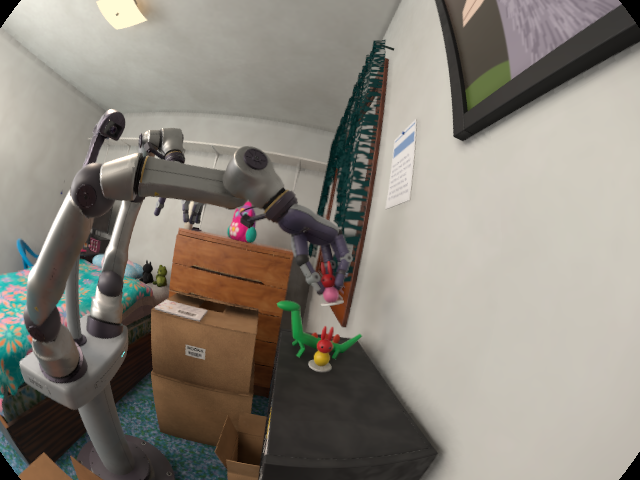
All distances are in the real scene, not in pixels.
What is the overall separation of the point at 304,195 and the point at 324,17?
1505 mm

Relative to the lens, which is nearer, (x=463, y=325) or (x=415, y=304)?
(x=463, y=325)

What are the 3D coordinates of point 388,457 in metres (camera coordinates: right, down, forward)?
(0.072, 0.228, 0.158)

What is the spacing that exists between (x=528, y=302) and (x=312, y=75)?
170.0 cm

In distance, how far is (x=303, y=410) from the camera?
9.22 inches

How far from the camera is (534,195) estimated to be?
15.0cm

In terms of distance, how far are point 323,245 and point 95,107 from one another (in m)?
3.380

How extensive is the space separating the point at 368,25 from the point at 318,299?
1597mm

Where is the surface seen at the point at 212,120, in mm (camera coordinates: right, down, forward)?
(-1120, -1245, 2008)

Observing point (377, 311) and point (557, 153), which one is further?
point (377, 311)

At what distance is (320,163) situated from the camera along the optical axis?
1897mm

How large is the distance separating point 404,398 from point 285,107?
6.974ft

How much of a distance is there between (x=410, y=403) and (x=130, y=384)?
183.9cm

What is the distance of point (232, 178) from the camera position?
13.90 inches

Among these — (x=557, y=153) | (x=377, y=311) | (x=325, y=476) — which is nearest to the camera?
(x=557, y=153)

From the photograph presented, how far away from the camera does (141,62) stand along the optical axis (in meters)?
1.060

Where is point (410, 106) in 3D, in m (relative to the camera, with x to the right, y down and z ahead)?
(0.229, -0.338, 0.487)

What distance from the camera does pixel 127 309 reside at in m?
1.117

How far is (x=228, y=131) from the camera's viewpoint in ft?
6.650

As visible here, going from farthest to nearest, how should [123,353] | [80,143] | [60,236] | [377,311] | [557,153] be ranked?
1. [80,143]
2. [123,353]
3. [377,311]
4. [60,236]
5. [557,153]

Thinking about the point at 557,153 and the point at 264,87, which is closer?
the point at 557,153

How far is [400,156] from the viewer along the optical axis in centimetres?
51.5

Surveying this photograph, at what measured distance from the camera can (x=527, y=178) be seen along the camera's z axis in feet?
0.523
